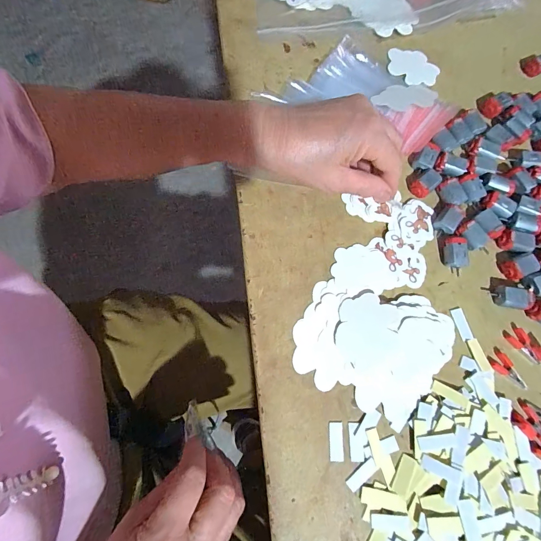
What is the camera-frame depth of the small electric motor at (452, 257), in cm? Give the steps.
Edge pixels: (456, 235), (457, 276)
True size across the line of sight ≈ 3.8 cm
Apparent size = √((457 − 456)² + (276 − 235)²) = 41 px
Focal length ≈ 320 px
Depth = focal length × true size ÷ apparent size = 320 × 3.8 ÷ 41 = 29.7 cm
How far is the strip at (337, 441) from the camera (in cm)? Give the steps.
Edge pixels: (335, 421), (337, 462)
True size across the line of sight ≈ 3.3 cm
Apparent size = √((337 − 335)² + (462 − 421)²) = 41 px
Depth = focal length × true size ÷ apparent size = 320 × 3.3 ÷ 41 = 25.8 cm
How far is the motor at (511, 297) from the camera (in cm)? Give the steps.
Edge pixels: (486, 290), (536, 298)
True size across the line of sight ≈ 4.6 cm
Apparent size = √((536 − 486)² + (298 − 290)²) = 51 px
Depth = focal length × true size ÷ apparent size = 320 × 4.6 ÷ 51 = 28.9 cm
